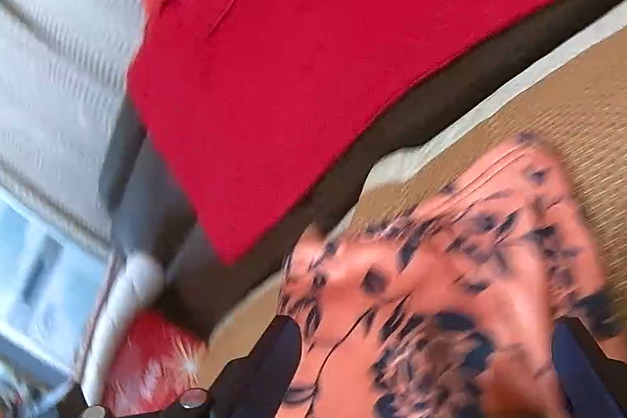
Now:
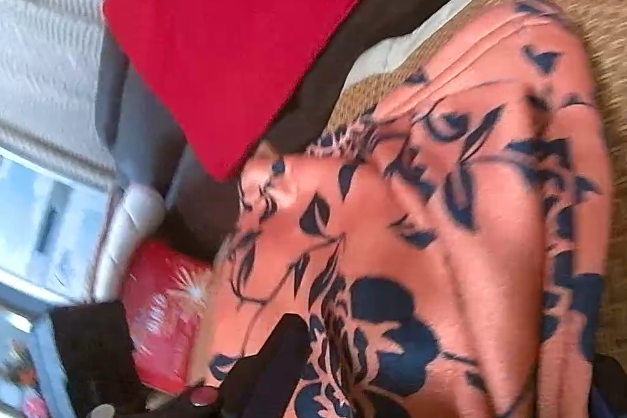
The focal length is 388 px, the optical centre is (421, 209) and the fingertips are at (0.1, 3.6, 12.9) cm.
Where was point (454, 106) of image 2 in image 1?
[484, 210]
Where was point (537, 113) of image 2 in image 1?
[538, 212]
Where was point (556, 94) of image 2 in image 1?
[547, 197]
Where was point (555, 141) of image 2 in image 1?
[550, 227]
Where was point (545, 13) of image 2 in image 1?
[537, 143]
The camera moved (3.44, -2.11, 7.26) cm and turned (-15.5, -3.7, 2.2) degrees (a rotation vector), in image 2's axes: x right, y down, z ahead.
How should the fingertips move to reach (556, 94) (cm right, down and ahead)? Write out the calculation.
In image 1: (547, 197)
Lens distortion: too large to triangulate
Depth by eye ≈ 14.2 cm
Right of the camera ≈ 5.4 cm
Down from the camera ≈ -4.6 cm
From the fingertips = (right, down, depth) - fingertips = (5.4, -4.6, 14.2) - (0.1, 3.6, 12.9) = (5.3, -8.2, 1.3) cm
If I closed now, would that point be between the fingertips? no
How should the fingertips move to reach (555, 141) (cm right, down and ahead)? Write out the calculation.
In image 1: (550, 227)
Lens distortion: too large to triangulate
Depth by eye ≈ 13.2 cm
Right of the camera ≈ 4.8 cm
Down from the camera ≈ -2.5 cm
From the fingertips = (right, down, depth) - fingertips = (4.8, -2.5, 13.2) - (0.1, 3.6, 12.9) = (4.7, -6.1, 0.3) cm
If I closed now, would that point be between the fingertips? no
